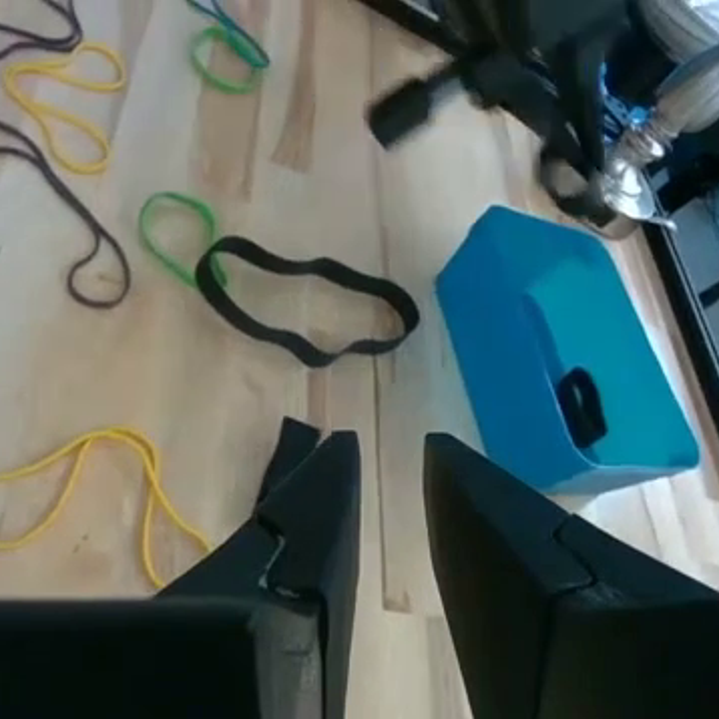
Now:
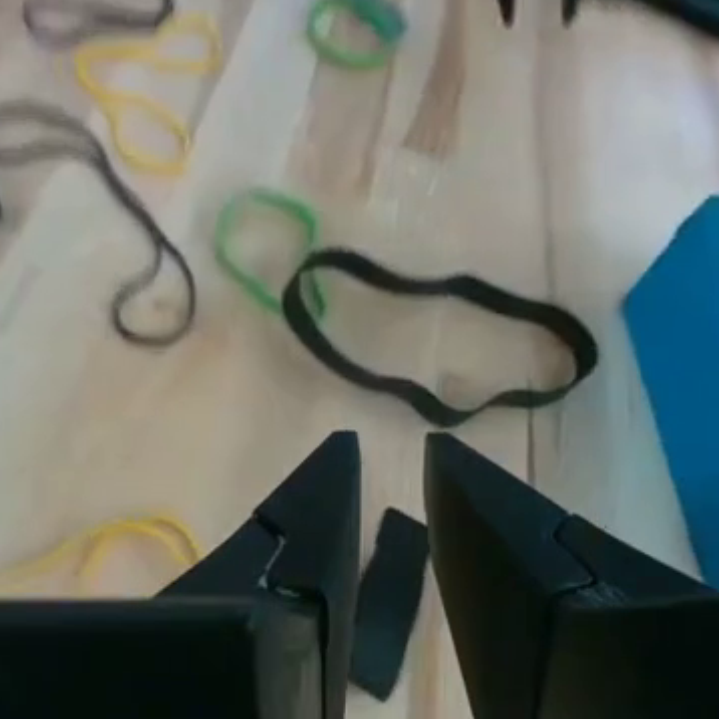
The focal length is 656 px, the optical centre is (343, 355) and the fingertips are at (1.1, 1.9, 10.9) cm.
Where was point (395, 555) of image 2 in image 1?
[291, 448]
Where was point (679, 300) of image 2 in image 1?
[473, 278]
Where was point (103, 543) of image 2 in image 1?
[86, 449]
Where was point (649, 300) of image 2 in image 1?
[453, 279]
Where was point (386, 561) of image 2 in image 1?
[286, 452]
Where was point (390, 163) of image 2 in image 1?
[265, 172]
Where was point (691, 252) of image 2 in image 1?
[481, 246]
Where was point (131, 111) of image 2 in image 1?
[58, 120]
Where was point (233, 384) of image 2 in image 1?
[163, 336]
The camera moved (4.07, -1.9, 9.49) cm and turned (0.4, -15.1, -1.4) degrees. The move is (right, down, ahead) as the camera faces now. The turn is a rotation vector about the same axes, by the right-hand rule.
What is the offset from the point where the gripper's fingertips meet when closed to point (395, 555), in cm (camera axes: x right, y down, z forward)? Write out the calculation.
Match in image 1: (291, 448)
Lens distortion: small
Corrected for the turn = (291, 448) rotated by (-0.4, 15.1, 1.4) degrees = (463, 455)
Disparity in y = 455 - 555 = -100 px
Pixels from centre = 455 - 355 = 100 px
Depth = (focal length * move down - pixels from centre * move ahead) / disparity = (656 * (-1.9) - 100 * 9.49) / (-100) = (-1246.4 - 949) / (-100) = -2195.4 / (-100) = 22.0 cm
Right of the camera = (x - centre x) * depth / focal length = (395 - 343) * 22.0 / 656 = 1.7 cm
Down from the camera = (y - centre y) * depth / focal length = (555 - 355) * 22.0 / 656 = 6.7 cm
Offset = (right, down, depth) - fingertips = (1.7, 6.7, 22.0) - (1.1, 1.9, 10.9) = (0.6, 4.8, 11.1) cm
Between the fingers? no
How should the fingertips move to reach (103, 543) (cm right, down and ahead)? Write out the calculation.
Match in image 1: (86, 449)
Lens distortion: small
Corrected for the turn = (86, 449) rotated by (-0.4, 15.1, 1.4) degrees = (268, 444)
Disparity in x = 268 - 103 = 165 px
Pixels from centre = 268 - 343 = -75 px
Depth = (focal length * move right - pixels from centre * move ahead) / disparity = (656 * 4.07 - (-75) * 9.49) / 165 = (2669.92 - (-711.75)) / 165 = 3381.67 / 165 = 20.5 cm
Right of the camera = (x - centre x) * depth / focal length = (103 - 343) * 20.5 / 656 = -7.5 cm
Down from the camera = (y - centre y) * depth / focal length = (543 - 355) * 20.5 / 656 = 5.9 cm
Offset = (right, down, depth) - fingertips = (-7.5, 5.9, 20.5) - (1.1, 1.9, 10.9) = (-8.6, 4.0, 9.6) cm
Between the fingers? no
